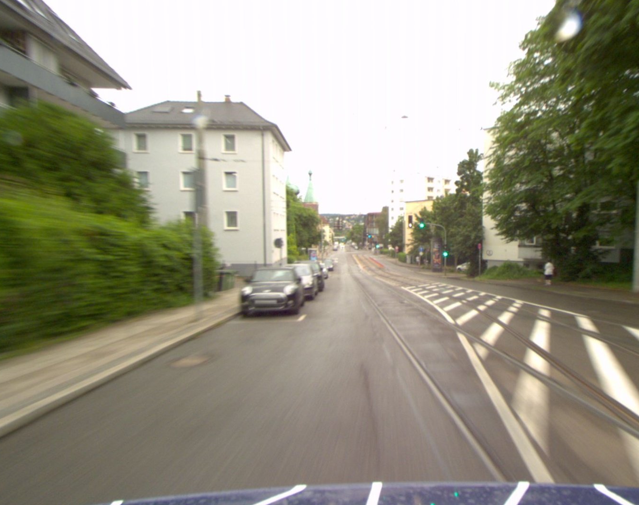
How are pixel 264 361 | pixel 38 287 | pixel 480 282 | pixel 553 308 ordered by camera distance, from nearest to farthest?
pixel 264 361 → pixel 38 287 → pixel 553 308 → pixel 480 282

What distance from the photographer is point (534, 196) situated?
2500cm

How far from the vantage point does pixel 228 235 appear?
38.4 m

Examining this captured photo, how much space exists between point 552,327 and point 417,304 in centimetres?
636

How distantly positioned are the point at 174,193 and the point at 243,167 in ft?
20.0

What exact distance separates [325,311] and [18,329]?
337 inches

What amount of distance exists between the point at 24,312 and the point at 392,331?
22.9 feet

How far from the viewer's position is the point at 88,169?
635 inches

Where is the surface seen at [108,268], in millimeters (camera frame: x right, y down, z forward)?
(-4688, 383, 10654)

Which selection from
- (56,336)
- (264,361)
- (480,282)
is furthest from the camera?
(480,282)

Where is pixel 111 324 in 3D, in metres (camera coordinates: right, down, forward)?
(-4.84, 1.75, 11.13)

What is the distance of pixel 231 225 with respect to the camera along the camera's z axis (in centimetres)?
3888

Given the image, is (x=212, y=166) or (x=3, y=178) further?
(x=212, y=166)

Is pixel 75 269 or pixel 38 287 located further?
pixel 75 269

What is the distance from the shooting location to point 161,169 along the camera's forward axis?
3834 centimetres

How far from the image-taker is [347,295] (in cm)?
2042

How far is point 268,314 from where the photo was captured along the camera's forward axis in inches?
487

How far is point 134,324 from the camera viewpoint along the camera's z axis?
11.5 m

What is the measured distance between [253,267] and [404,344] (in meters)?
30.7

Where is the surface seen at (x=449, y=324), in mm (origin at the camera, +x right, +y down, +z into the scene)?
(3458, 1877, 10877)

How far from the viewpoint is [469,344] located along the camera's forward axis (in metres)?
8.32

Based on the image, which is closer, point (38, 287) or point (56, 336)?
point (38, 287)

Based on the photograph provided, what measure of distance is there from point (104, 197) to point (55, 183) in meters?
1.34
